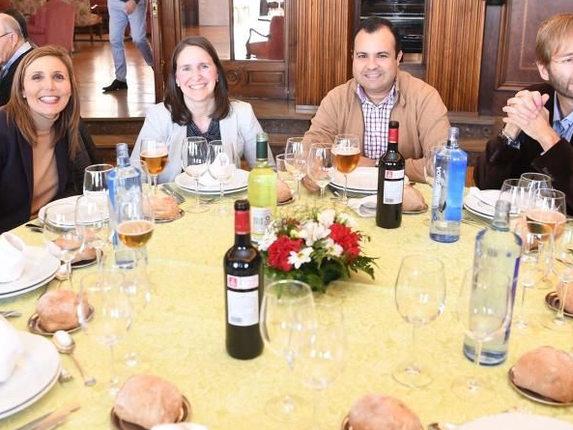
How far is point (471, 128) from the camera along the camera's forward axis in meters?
4.87

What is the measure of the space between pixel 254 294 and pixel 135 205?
50 cm

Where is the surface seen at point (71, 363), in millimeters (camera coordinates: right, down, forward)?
(-401, 278, 1231)

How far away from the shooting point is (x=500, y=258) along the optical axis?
1.21 m

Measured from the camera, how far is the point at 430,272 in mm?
1163

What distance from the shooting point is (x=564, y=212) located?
4.98ft

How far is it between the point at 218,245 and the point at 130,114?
4149 millimetres

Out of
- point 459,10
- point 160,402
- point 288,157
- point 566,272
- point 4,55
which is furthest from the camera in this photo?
point 459,10

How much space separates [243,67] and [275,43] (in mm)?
339

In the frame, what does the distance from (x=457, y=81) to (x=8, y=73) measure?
10.3 ft

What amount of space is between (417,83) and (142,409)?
7.51 feet

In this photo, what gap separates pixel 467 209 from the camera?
2.03 metres

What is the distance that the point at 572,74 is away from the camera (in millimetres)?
2346

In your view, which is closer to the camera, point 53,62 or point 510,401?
point 510,401

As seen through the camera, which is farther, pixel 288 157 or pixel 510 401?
pixel 288 157

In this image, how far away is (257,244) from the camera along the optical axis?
1.53 metres

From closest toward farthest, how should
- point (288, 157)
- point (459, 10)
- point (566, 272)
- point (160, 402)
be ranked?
point (160, 402) → point (566, 272) → point (288, 157) → point (459, 10)

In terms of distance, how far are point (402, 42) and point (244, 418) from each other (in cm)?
447

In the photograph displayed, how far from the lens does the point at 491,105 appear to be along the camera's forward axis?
493 centimetres

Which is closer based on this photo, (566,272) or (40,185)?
(566,272)

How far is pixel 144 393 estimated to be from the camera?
1.05 metres

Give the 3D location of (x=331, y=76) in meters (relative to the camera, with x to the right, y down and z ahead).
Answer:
(0.35, -1.07, 5.04)

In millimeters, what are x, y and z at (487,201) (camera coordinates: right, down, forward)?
(613, -42, 2021)
